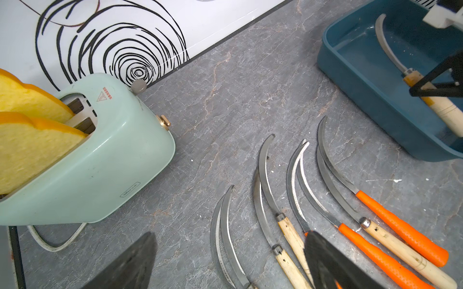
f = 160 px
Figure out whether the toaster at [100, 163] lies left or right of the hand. left
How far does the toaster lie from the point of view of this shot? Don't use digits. twenty-two centimetres
